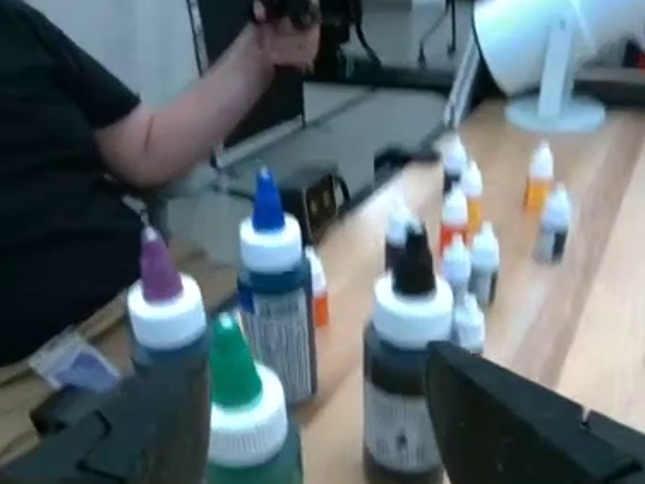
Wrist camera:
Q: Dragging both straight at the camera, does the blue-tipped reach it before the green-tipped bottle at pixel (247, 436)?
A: no
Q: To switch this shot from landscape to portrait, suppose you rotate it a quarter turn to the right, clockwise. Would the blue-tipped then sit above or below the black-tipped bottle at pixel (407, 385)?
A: above
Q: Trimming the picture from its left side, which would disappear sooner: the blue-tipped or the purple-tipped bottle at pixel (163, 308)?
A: the purple-tipped bottle
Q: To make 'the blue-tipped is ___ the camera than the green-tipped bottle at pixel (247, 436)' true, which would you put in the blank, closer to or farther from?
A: farther from
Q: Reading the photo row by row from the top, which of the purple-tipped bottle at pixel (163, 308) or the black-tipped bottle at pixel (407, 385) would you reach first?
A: the purple-tipped bottle
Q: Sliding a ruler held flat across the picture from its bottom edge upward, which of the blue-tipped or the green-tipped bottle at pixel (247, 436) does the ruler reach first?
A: the green-tipped bottle
